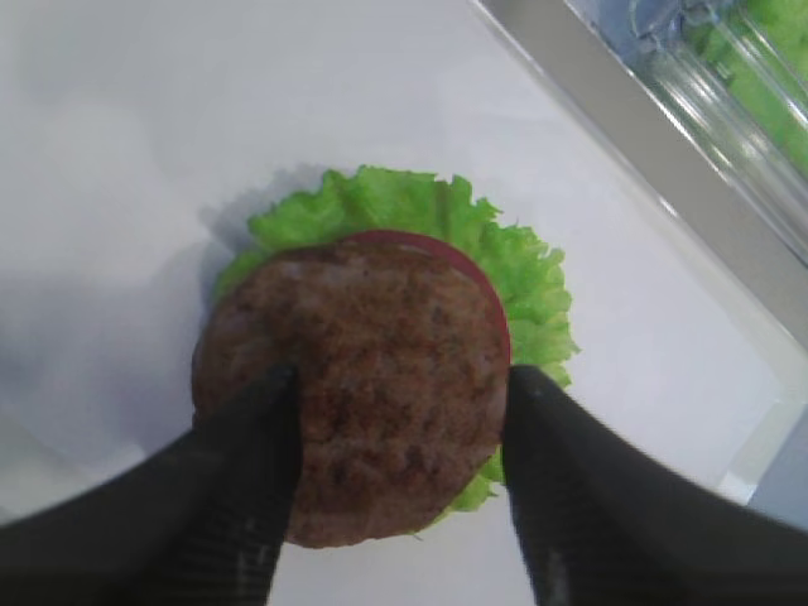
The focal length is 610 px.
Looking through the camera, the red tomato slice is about 189 millimetres away.
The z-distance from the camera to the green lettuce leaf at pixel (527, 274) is 203 millimetres.
